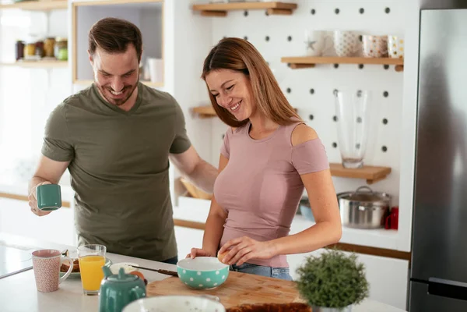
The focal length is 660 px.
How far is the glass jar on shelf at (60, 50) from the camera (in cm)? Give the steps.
Edges: (61, 37), (60, 60)
Actual size ≈ 14.6 cm
Size in pixels = √((61 - 60)² + (60 - 37)²) = 23 px
Depth = focal length · actual size / size in pixels = 660 · 14.6 / 23 = 419.0 cm
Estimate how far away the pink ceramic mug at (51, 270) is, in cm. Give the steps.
Edges: (52, 249), (52, 291)
Actual size ≈ 12.0 cm
Size in pixels = 291 - 249 = 42 px
Depth = focal length · actual size / size in pixels = 660 · 12.0 / 42 = 188.6 cm
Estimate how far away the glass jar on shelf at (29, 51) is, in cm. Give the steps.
Edges: (29, 43), (29, 59)
Actual size ≈ 10.8 cm
Size in pixels = 59 - 43 = 16 px
Depth = focal length · actual size / size in pixels = 660 · 10.8 / 16 = 445.5 cm
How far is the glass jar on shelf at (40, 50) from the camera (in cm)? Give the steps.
Edges: (40, 40), (40, 58)
Actual size ≈ 11.6 cm
Size in pixels = 58 - 40 = 18 px
Depth = focal length · actual size / size in pixels = 660 · 11.6 / 18 = 425.3 cm
